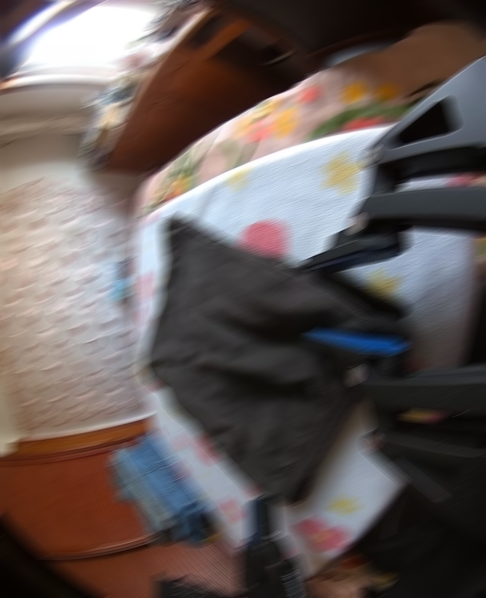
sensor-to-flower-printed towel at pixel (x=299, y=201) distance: 13.9 cm
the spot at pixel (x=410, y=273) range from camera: 9.5 cm
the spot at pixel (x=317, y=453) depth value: 12.8 cm
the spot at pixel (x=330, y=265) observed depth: 10.2 cm
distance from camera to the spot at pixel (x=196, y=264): 21.8 cm
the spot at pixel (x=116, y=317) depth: 184.0 cm
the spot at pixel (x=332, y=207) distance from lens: 12.3 cm
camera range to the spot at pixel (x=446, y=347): 8.1 cm
